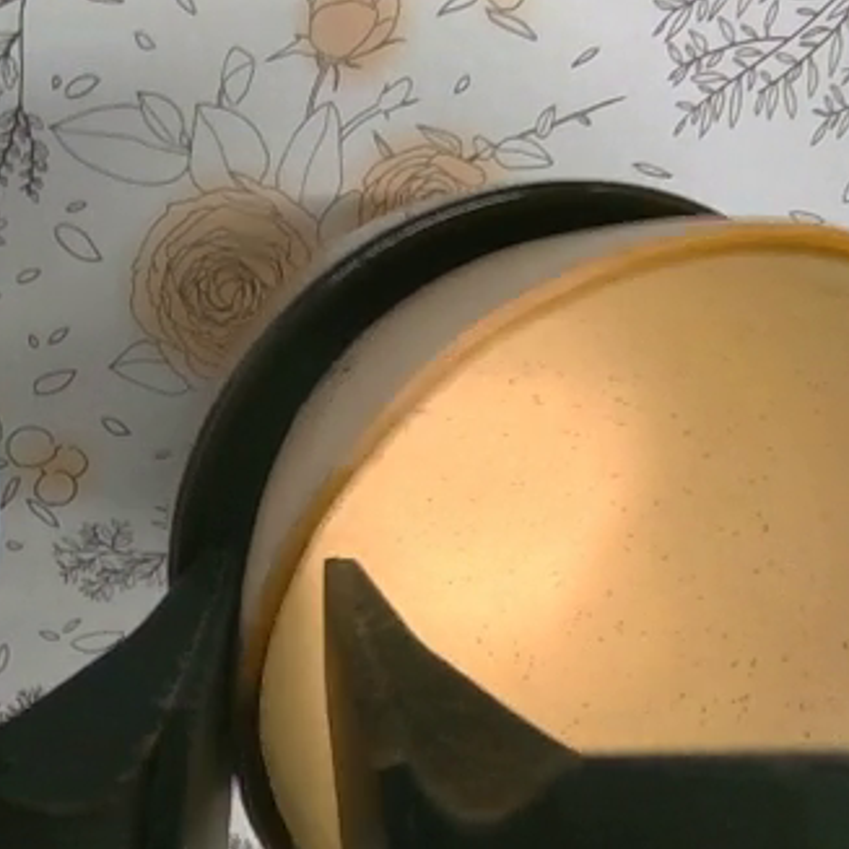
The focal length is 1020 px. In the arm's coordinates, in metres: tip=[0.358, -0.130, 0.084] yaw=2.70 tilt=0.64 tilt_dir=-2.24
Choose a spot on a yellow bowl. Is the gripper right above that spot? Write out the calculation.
Yellow bowl: pixel (650, 497)
Going straight down, the gripper lands at: (234, 462)
Offset right in the image ≈ 0.058 m
Offset up in the image ≈ 0.009 m (as if seen from straight overhead; perspective puts the point's pixel below the landing spot)
Image right, in the arm's axes = (cos(yaw), sin(yaw)) = (cos(2.70), sin(2.70)) = (-0.904, 0.427)
Image up, in the arm's axes = (-sin(yaw), cos(yaw)) = (-0.427, -0.904)
Move = offset right × image right + offset up × image up = 0.058 × (-0.904, 0.427) + 0.009 × (-0.427, -0.904) = (-0.056, 0.017) m
Goal = tip + move = (0.358, -0.130) + (-0.056, 0.017) = (0.302, -0.113) m
Length of the move = √((-0.056)² + 0.017²) = 0.059 m
Lined up (within 0.02 m)? 0.059 ≥ 0.02, so no
